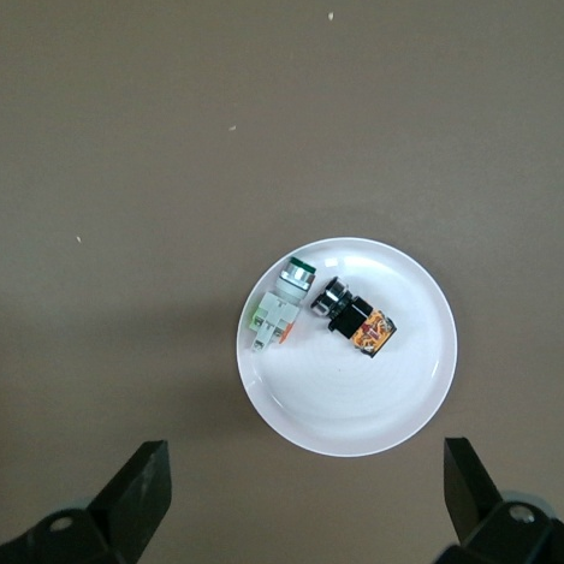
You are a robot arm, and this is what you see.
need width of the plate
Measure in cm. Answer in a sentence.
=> For the plate, the width is 18.6 centimetres.
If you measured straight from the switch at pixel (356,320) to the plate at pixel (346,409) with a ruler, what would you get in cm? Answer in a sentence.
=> Measured in 3D, the distance from the switch to the plate is 8.7 centimetres.
